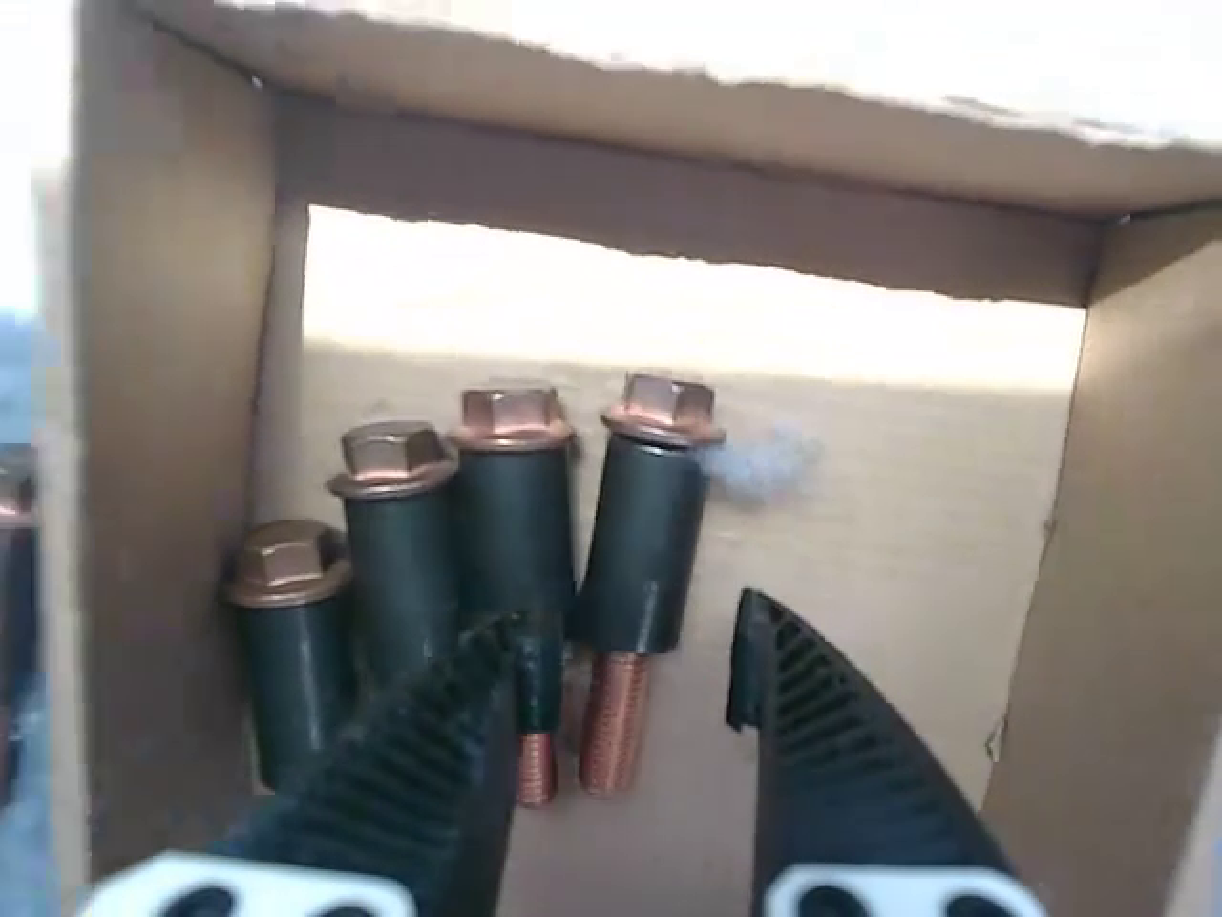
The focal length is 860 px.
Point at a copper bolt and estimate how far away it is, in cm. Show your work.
Position in the image: (613, 730)
Edge pixels: (584, 721), (643, 728)
Size in the image = sqrt((643 - 584)**2 + (728 - 721)**2) = 59 px
True size ~ 1.1 cm
Depth = focal length * true size / size in the image = 860 * 1.1 / 59 = 16.0 cm
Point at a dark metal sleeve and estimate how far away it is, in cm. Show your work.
Position in the image: (655, 488)
Edge pixels: (622, 652), (661, 448)
Size in the image = sqrt((661 - 622)**2 + (652 - 448)**2) = 208 px
True size ~ 3.5 cm
Depth = focal length * true size / size in the image = 860 * 3.5 / 208 = 14.5 cm
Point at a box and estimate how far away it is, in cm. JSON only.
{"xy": [325, 220], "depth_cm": 14.4}
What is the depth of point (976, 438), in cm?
15.5
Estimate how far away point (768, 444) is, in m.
0.154
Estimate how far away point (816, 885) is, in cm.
7.2
